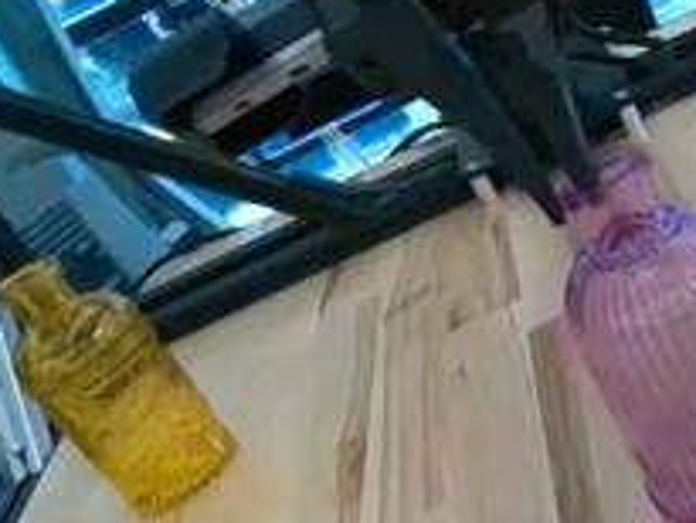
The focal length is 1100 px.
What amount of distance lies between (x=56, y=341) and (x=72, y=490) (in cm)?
13.8

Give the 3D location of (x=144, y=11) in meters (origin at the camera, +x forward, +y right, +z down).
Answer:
(3.697, -0.567, -0.732)

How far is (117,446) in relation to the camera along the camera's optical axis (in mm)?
581

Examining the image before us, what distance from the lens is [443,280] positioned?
2.179 feet

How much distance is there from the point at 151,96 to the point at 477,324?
0.951ft

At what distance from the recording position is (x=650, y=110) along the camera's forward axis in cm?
73.7

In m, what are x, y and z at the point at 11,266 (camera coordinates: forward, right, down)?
(0.803, -0.208, 0.007)

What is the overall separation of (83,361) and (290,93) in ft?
0.88

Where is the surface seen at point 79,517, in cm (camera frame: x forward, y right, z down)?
(63.6, -13.9, 13.9)

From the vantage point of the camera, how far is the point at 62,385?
0.57 meters

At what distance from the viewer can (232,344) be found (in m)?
0.76

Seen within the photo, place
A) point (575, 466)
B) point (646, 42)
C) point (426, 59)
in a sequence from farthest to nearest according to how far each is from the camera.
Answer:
point (646, 42)
point (575, 466)
point (426, 59)

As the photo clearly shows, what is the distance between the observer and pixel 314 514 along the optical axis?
1.653 ft

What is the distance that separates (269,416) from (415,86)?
33.4 centimetres

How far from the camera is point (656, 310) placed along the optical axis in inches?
11.76

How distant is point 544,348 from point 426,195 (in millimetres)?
260

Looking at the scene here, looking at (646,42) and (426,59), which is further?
(646,42)

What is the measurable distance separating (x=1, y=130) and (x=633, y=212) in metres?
0.55

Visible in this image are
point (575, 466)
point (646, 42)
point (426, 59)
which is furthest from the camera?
point (646, 42)

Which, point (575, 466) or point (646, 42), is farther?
point (646, 42)

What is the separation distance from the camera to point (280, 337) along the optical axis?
71.9cm

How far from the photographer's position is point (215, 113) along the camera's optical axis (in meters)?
0.34
